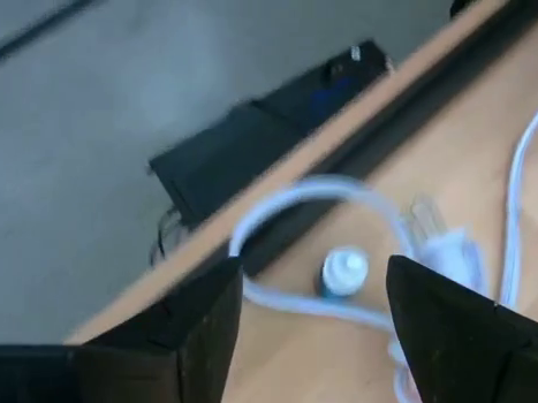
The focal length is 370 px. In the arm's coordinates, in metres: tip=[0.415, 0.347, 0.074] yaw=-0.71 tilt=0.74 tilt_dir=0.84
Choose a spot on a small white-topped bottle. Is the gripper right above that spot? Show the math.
Small white-topped bottle: pixel (342, 273)
Going straight down, the gripper lands at: (303, 310)
Gap right in the image ≈ 0.014 m
Gap up in the image ≈ 0.011 m
Image right, in the arm's axes = (cos(yaw), sin(yaw)) = (cos(-0.71), sin(-0.71)) = (0.758, -0.652)
Image up, in the arm's axes = (-sin(yaw), cos(yaw)) = (0.652, 0.758)
Move = gap right × image right + gap up × image up = 0.014 × (0.758, -0.652) + 0.011 × (0.652, 0.758) = (0.018, -0.001) m
New position = tip + move = (0.415, 0.347) + (0.018, -0.001) = (0.433, 0.346) m
Length of the move = √(0.018² + (-0.001)²) = 0.018 m
Lined up (within 0.02 m)? 0.018 < 0.02, so yes
